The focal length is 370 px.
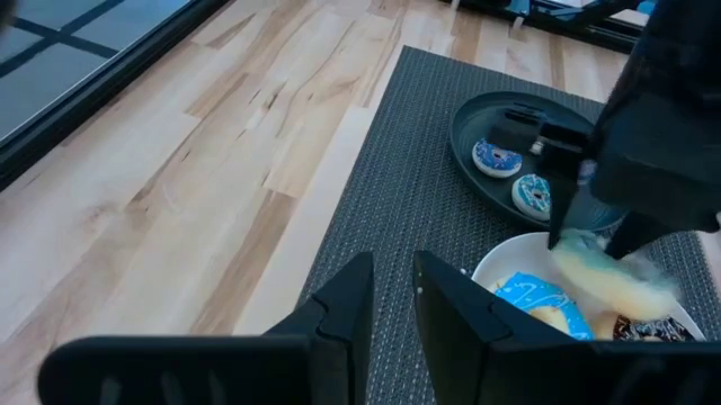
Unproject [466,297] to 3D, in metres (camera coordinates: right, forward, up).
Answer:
(0.021, 0.075, -0.019)

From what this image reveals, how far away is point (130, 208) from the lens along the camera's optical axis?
0.988ft

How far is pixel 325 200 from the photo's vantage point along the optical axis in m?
0.334

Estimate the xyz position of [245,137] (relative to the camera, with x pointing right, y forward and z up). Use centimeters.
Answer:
(-11.8, 36.6, 6.9)

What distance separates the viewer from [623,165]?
0.173 metres

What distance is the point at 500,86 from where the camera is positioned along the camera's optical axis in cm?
48.5

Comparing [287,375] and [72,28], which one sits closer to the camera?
[287,375]

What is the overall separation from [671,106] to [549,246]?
5.09 inches

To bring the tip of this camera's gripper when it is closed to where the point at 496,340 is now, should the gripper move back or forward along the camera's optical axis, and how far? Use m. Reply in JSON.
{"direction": "back", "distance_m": 0.051}

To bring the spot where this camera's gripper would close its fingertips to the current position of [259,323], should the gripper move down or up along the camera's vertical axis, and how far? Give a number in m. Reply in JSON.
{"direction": "down", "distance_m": 0.065}

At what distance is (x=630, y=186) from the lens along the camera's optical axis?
0.585ft

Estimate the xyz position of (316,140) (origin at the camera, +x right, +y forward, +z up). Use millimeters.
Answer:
(-49, 378, 69)

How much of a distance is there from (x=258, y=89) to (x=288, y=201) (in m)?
0.163

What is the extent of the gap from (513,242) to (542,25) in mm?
472

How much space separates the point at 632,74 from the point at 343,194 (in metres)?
0.228

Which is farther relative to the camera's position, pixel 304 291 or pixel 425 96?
pixel 425 96

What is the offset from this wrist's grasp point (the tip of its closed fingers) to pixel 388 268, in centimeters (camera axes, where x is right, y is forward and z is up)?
(1.1, 19.2, -3.2)

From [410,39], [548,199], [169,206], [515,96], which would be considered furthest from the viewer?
[410,39]

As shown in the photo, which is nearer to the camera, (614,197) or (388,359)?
(614,197)

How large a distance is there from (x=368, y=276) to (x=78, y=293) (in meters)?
0.269

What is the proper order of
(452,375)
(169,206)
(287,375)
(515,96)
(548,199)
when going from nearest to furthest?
(287,375)
(452,375)
(169,206)
(548,199)
(515,96)

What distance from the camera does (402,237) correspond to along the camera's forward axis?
1.055 feet

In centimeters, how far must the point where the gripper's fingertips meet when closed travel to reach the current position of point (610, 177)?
13.7

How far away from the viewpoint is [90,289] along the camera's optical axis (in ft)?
0.848

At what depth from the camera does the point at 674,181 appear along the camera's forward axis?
6.55 inches

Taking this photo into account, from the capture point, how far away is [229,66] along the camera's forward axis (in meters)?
0.430

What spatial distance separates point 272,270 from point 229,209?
0.070 meters
